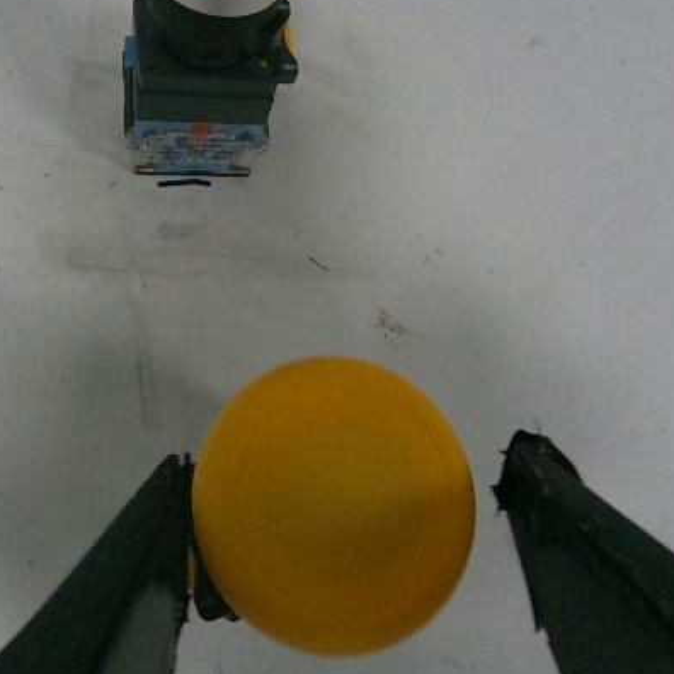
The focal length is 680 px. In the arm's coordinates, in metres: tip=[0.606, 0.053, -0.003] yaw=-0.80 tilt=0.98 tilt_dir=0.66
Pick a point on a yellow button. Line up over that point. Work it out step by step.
Yellow button: pixel (334, 502)
Spot straight below the gripper: (316, 461)
Gap right in the picture ≈ -0.001 m
Gap up in the picture ≈ -0.009 m
Picture right, in the arm's axes = (cos(yaw), sin(yaw)) = (cos(-0.80), sin(-0.80)) = (0.697, -0.717)
Picture up, in the arm's axes = (-sin(yaw), cos(yaw)) = (0.717, 0.697)
Move = gap right · picture right + gap up · picture up = -0.001 · (0.697, -0.717) + (-0.009) · (0.717, 0.697) = (-0.007, -0.006) m
Goal = tip + move = (0.606, 0.053) + (-0.007, -0.006) = (0.599, 0.047) m
Distance to move = √((-0.007)² + (-0.006)²) = 0.009 m
Already lined up (within 0.02 m)? 0.009 < 0.02, so yes
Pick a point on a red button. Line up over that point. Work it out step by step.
Red button: pixel (210, 29)
Spot straight below the gripper: (316, 461)
Gap right in the picture ≈ -0.020 m
Gap up in the picture ≈ 0.087 m
Picture right, in the arm's axes = (cos(yaw), sin(yaw)) = (cos(-0.80), sin(-0.80)) = (0.697, -0.717)
Picture up, in the arm's axes = (-sin(yaw), cos(yaw)) = (0.717, 0.697)
Move = gap right · picture right + gap up · picture up = -0.020 · (0.697, -0.717) + 0.087 · (0.717, 0.697) = (0.048, 0.075) m
Goal = tip + move = (0.606, 0.053) + (0.048, 0.075) = (0.654, 0.128) m
Distance to move = √(0.048² + 0.075²) = 0.089 m
Already lined up (within 0.02 m)? 0.089 ≥ 0.02, so no
